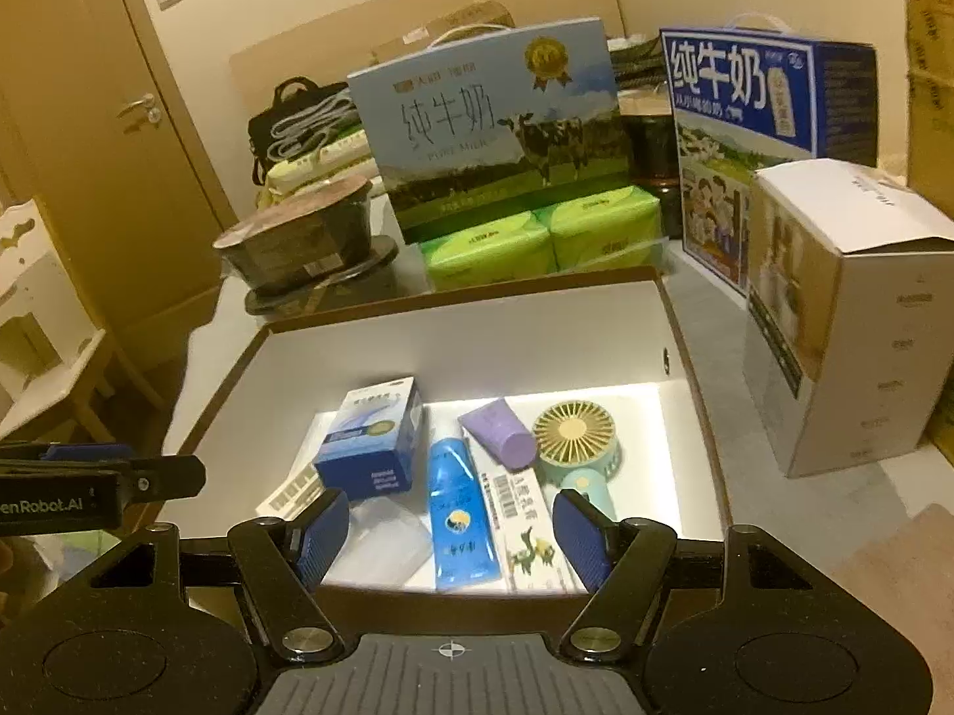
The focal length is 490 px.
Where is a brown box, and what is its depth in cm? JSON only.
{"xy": [483, 10], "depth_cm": 114.6}
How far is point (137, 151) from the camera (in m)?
1.358
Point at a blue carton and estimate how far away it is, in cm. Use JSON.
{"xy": [362, 458], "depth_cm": 34.1}
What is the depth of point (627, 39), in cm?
112.7
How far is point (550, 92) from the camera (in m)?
0.440
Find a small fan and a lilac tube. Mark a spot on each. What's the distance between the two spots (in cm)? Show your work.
Small fan: at (574, 434), depth ≈ 34.4 cm
Lilac tube: at (493, 423), depth ≈ 37.2 cm
Gap in the image plane ≈ 5.6 cm
Depth gap = 37.2 − 34.4 = 2.8 cm
Straight-line distance = √(gap in the image plane² + depth gap²) = √(5.6² + 2.8²) = 6.3 cm
